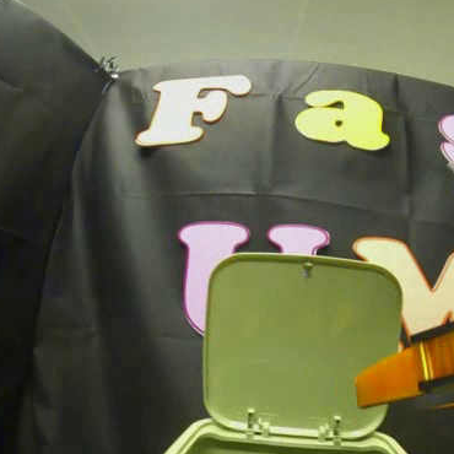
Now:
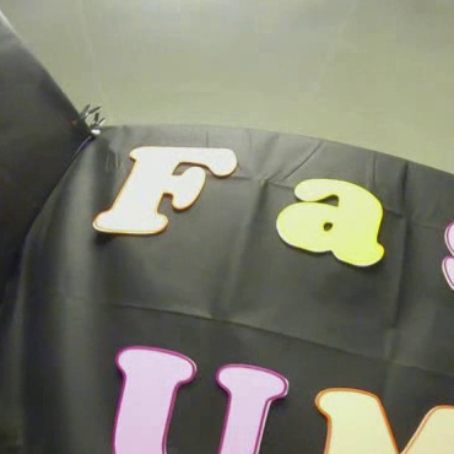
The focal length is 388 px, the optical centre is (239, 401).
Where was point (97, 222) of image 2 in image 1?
[139, 139]
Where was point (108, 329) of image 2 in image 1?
[166, 215]
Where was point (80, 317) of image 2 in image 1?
[138, 211]
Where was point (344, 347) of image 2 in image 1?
[370, 209]
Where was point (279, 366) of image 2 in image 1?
[318, 223]
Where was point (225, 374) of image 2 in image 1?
[274, 233]
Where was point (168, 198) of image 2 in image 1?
[198, 114]
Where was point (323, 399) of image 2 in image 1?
[359, 246]
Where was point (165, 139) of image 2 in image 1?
[182, 73]
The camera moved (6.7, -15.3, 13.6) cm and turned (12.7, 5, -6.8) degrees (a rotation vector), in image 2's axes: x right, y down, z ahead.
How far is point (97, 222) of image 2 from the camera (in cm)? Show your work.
Same point in image 1: (139, 139)
Lens distortion: too large to triangulate
Depth by eye ≈ 70.8 cm
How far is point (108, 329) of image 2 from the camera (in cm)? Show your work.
Same point in image 1: (166, 215)
Lens distortion: too large to triangulate
Depth by eye ≈ 68.0 cm
